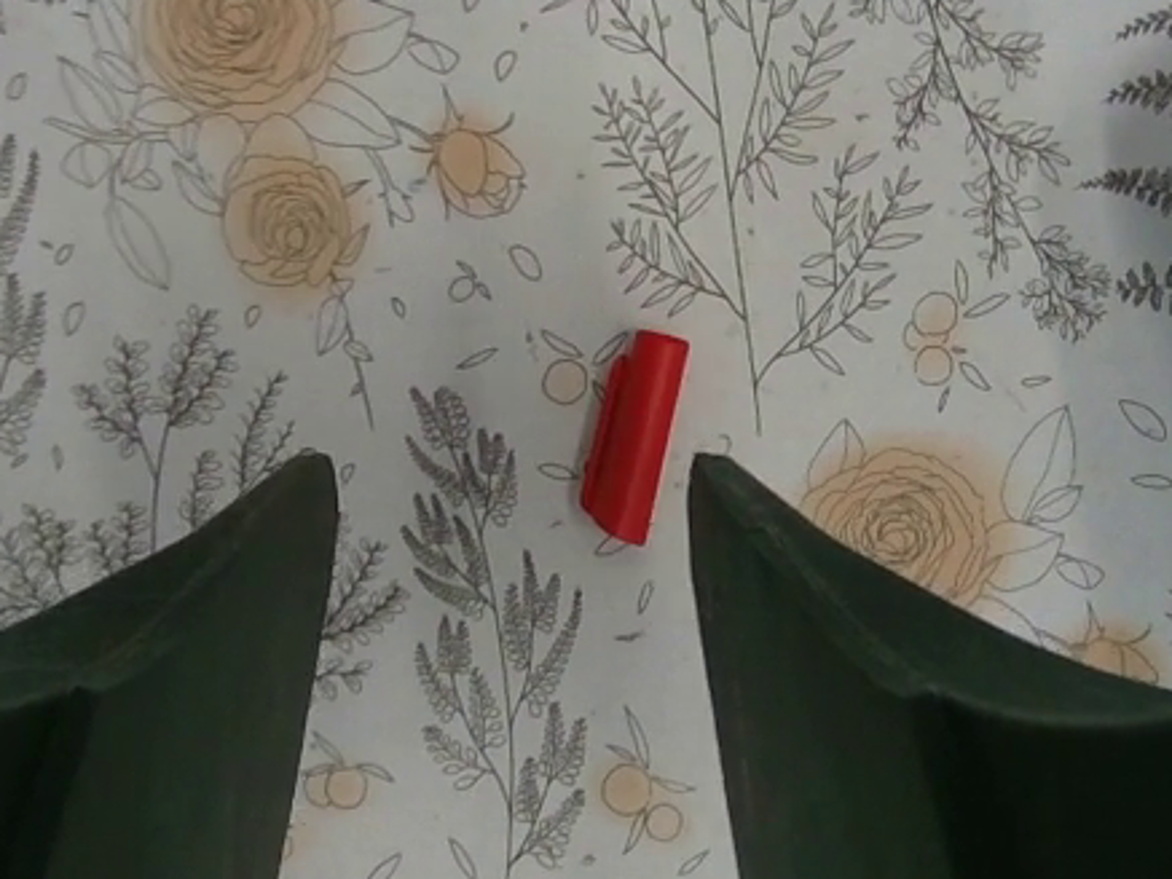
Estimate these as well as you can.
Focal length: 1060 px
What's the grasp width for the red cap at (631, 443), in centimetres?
approximately 1.5 centimetres
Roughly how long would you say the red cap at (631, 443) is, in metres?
approximately 0.041 metres
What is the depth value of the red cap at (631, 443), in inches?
approximately 8.2 inches
